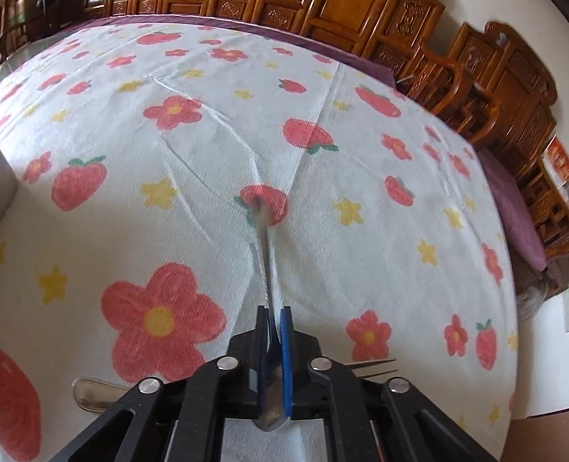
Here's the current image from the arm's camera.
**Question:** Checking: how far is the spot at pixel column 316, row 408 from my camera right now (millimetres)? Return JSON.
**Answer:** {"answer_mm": 62}

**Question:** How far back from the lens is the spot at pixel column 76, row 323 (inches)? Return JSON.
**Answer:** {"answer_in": 3.7}

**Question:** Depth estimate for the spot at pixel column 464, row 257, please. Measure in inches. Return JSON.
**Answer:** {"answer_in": 8.2}

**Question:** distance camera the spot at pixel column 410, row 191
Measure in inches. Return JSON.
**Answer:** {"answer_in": 9.0}

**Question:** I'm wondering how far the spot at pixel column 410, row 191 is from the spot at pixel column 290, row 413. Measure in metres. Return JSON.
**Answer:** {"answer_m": 0.228}

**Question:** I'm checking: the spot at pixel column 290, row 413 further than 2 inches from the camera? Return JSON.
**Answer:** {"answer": true}

